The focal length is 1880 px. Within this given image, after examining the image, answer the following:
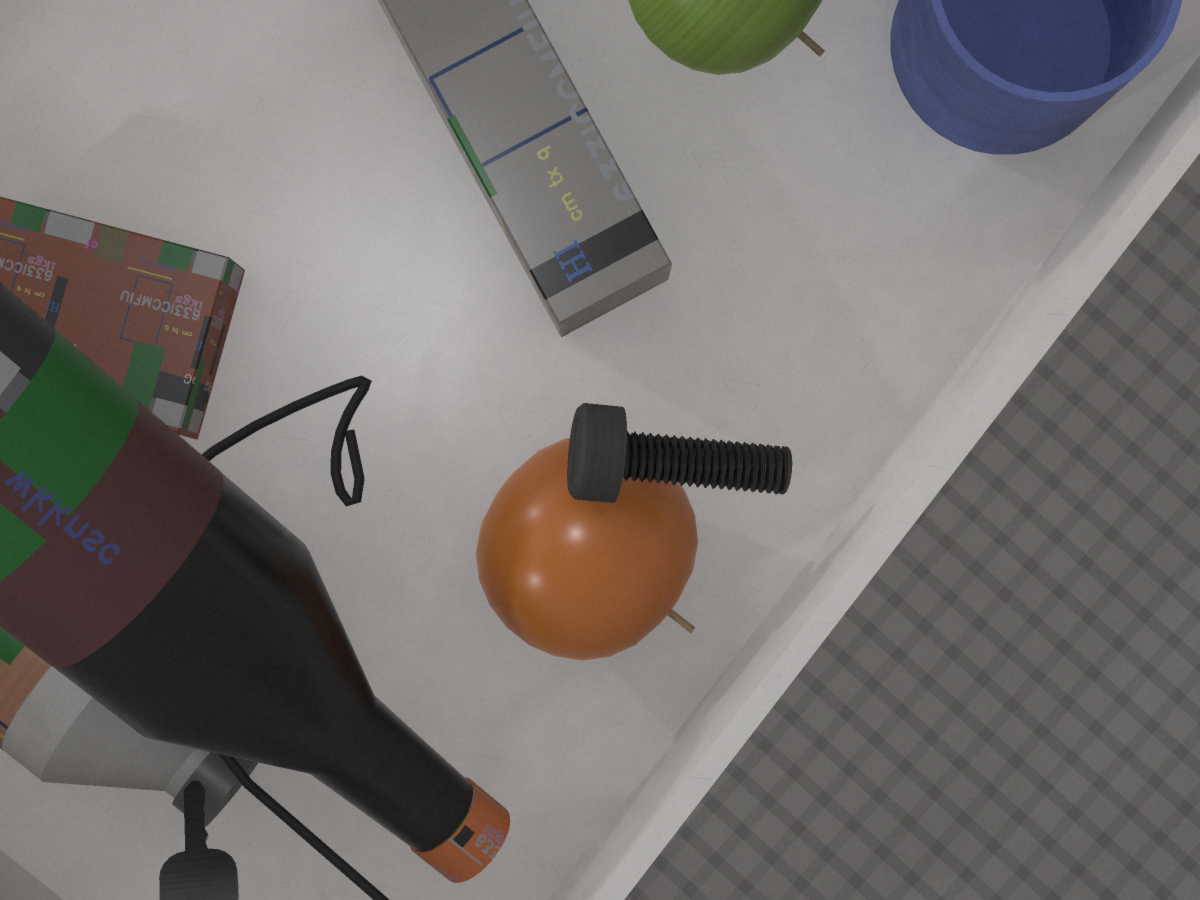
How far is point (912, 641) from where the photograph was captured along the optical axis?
0.671 meters

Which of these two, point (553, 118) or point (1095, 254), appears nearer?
point (1095, 254)

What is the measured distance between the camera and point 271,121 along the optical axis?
0.678 meters

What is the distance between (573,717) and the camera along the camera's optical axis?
0.666 meters

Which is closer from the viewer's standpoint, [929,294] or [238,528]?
[238,528]

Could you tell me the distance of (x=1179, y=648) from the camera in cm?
67.1

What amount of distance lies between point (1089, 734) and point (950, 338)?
0.489 feet

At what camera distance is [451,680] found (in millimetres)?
667

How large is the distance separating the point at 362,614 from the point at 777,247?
19.8 centimetres

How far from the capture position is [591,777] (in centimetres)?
66.5

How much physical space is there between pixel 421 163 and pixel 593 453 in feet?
0.522

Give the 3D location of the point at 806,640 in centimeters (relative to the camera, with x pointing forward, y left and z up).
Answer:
(55.1, -6.0, -5.6)

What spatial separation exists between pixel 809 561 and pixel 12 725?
0.900ft

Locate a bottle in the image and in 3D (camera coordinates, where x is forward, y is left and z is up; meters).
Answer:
(196, 602), at (0.539, 0.115, -0.044)

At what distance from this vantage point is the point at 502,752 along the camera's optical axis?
66.5 cm

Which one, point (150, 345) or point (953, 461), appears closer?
point (953, 461)

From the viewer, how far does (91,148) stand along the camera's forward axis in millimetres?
677

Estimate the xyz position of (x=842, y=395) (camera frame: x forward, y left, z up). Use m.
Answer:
(0.672, -0.087, 0.019)
